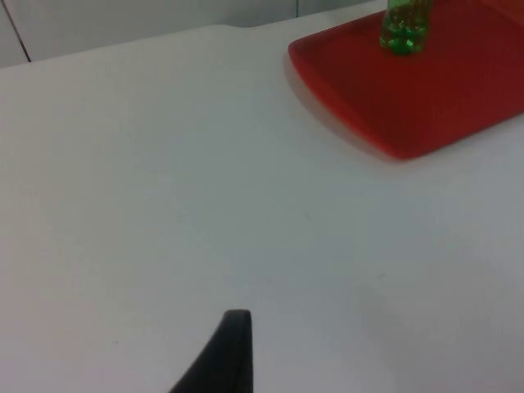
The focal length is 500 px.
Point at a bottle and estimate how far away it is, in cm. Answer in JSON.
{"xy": [406, 18], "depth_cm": 63.8}
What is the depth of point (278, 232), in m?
0.492
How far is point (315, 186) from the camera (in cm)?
53.1
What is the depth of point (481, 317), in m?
0.428
